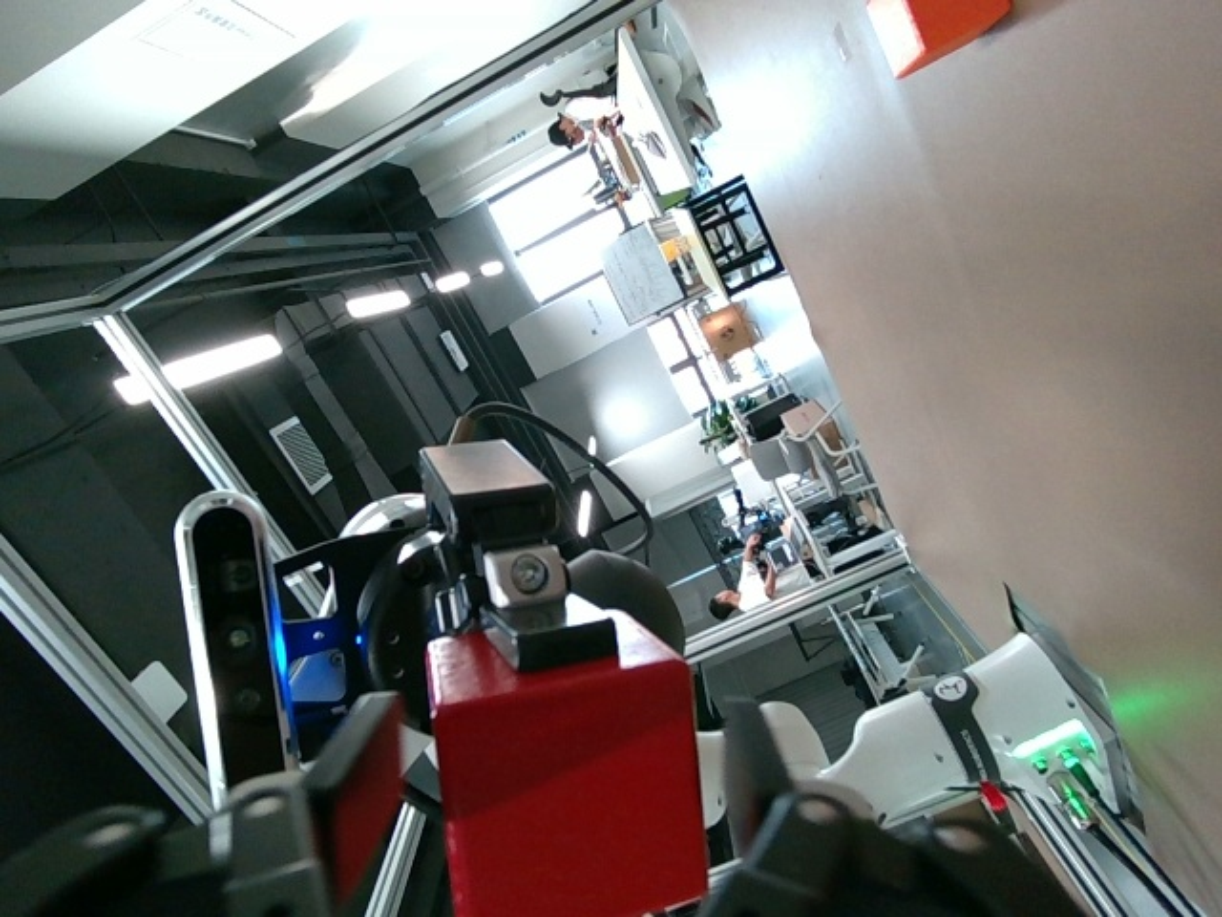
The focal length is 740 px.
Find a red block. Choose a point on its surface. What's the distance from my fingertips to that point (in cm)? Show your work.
Where the fingertips would meet: pixel (567, 730), depth ~ 16.4 cm
Red block: pixel (569, 774), depth ~ 15.2 cm
Forward = object depth - fingertip depth = 15.2 - 16.4 = -1.2 cm
Right of the fingertips ~ 0.1 cm
Down from the fingertips ~ 0.5 cm
Total distance = sqrt(forward**2 + right**2 + down**2) = sqrt((-1.2)**2 + 0.1**2 + 0.5**2) = 1.3 cm
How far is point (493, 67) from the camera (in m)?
1.228
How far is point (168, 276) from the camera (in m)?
1.437
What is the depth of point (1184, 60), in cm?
30.0
